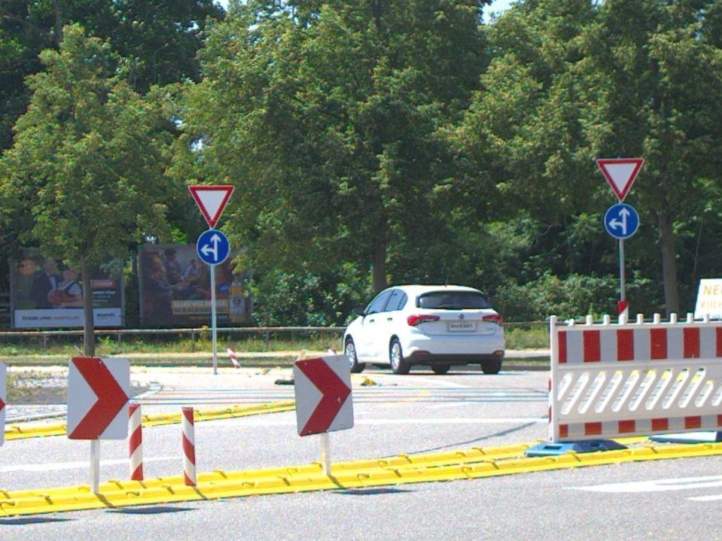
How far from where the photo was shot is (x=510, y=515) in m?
15.5

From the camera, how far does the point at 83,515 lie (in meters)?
15.4

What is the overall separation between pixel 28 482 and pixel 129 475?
1041 mm

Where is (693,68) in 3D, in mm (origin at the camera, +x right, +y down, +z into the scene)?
(7031, -4248, 55133)

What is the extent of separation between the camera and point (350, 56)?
61421 millimetres

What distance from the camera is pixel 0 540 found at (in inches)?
548

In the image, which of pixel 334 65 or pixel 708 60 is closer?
pixel 708 60

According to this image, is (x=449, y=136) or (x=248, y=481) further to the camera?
(x=449, y=136)

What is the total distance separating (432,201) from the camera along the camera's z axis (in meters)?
59.9

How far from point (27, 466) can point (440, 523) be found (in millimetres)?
4671

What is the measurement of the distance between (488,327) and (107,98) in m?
30.3

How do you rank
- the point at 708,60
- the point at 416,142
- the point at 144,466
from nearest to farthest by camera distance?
1. the point at 144,466
2. the point at 708,60
3. the point at 416,142

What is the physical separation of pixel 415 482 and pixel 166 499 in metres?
1.99

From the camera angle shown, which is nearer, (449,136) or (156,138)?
(449,136)

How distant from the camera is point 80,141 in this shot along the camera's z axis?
67771 mm

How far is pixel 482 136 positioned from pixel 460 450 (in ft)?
122

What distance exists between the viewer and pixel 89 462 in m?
19.3

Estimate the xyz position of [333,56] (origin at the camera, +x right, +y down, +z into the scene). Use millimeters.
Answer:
(-651, -5125, 62254)

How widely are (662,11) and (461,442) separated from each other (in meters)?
36.4

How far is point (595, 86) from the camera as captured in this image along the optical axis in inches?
2253

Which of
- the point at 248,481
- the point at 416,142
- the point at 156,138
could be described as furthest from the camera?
the point at 156,138

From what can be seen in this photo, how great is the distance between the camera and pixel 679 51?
54.9 metres

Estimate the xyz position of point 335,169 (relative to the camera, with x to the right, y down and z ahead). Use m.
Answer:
(-0.59, -2.33, 59.87)
